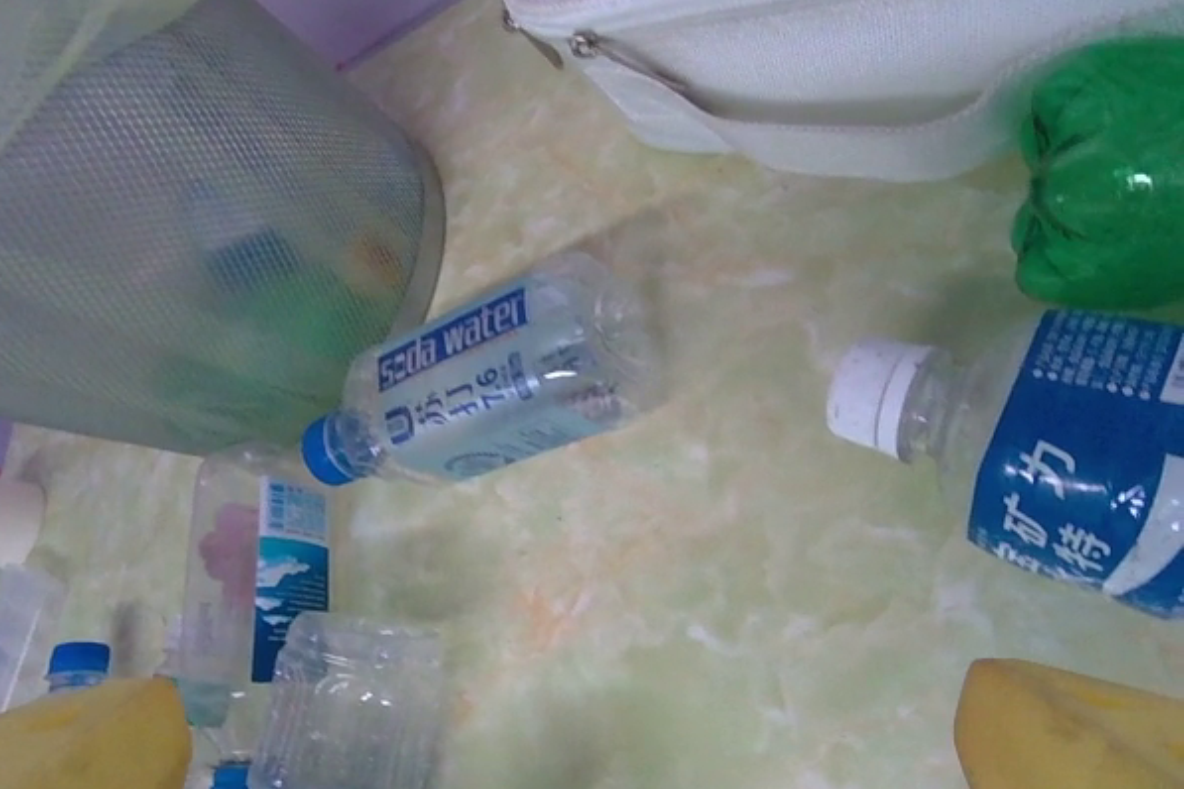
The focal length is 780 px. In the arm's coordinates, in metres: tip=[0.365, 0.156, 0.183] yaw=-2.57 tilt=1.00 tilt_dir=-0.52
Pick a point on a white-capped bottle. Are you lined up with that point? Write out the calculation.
White-capped bottle: pixel (1054, 439)
Where the gripper would land if lowered vertically: (914, 718)
Error right in the picture ≈ 0.054 m
Error up in the picture ≈ 0.052 m
Picture right, in the arm's axes = (cos(yaw), sin(yaw)) = (cos(-2.57), sin(-2.57)) = (-0.841, -0.541)
Picture up, in the arm's axes = (-sin(yaw), cos(yaw)) = (0.541, -0.841)
Move = error right · picture right + error up · picture up = 0.054 · (-0.841, -0.541) + 0.052 · (0.541, -0.841) = (-0.017, -0.073) m
Target = tip + move = (0.365, 0.156) + (-0.017, -0.073) = (0.348, 0.083) m
Distance to move = √((-0.017)² + (-0.073)²) = 0.075 m
Lined up (within 0.02 m)? 0.075 ≥ 0.02, so no
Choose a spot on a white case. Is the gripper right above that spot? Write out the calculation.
White case: pixel (833, 52)
Where the gripper would land if lowered vertically: (914, 718)
Error right in the picture ≈ 0.029 m (measured in the arm's xy plane; from this camera angle, the point appears left of the landing spot)
Error up in the picture ≈ 0.175 m
Picture right, in the arm's axes = (cos(yaw), sin(yaw)) = (cos(-2.57), sin(-2.57)) = (-0.841, -0.541)
Picture up, in the arm's axes = (-sin(yaw), cos(yaw)) = (0.541, -0.841)
Move = error right · picture right + error up · picture up = 0.029 · (-0.841, -0.541) + 0.175 · (0.541, -0.841) = (0.070, -0.163) m
Target = tip + move = (0.365, 0.156) + (0.070, -0.163) = (0.435, -0.007) m
Distance to move = √(0.070² + (-0.163)²) = 0.177 m
Lined up (within 0.02 m)? 0.177 ≥ 0.02, so no
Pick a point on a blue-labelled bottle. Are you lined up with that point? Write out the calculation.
Blue-labelled bottle: pixel (546, 363)
Where the gripper would land if lowered vertically: (914, 718)
Error right in the picture ≈ -0.083 m
Error up in the picture ≈ 0.114 m
Picture right, in the arm's axes = (cos(yaw), sin(yaw)) = (cos(-2.57), sin(-2.57)) = (-0.841, -0.541)
Picture up, in the arm's axes = (-sin(yaw), cos(yaw)) = (0.541, -0.841)
Move = error right · picture right + error up · picture up = -0.083 · (-0.841, -0.541) + 0.114 · (0.541, -0.841) = (0.131, -0.051) m
Target = tip + move = (0.365, 0.156) + (0.131, -0.051) = (0.496, 0.105) m
Distance to move = √(0.131² + (-0.051)²) = 0.141 m
Lined up (within 0.02 m)? 0.141 ≥ 0.02, so no
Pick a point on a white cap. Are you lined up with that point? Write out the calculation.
White cap: pixel (873, 379)
Where the gripper would land if lowered vertically: (914, 718)
Error right in the picture ≈ 0.017 m (measured in the arm's xy plane; from this camera angle, the point appears left of the landing spot)
Error up in the picture ≈ 0.082 m
Picture right, in the arm's axes = (cos(yaw), sin(yaw)) = (cos(-2.57), sin(-2.57)) = (-0.841, -0.541)
Picture up, in the arm's axes = (-sin(yaw), cos(yaw)) = (0.541, -0.841)
Move = error right · picture right + error up · picture up = 0.017 · (-0.841, -0.541) + 0.082 · (0.541, -0.841) = (0.030, -0.078) m
Target = tip + move = (0.365, 0.156) + (0.030, -0.078) = (0.395, 0.078) m
Distance to move = √(0.030² + (-0.078)²) = 0.084 m
Lined up (within 0.02 m)? 0.084 ≥ 0.02, so no
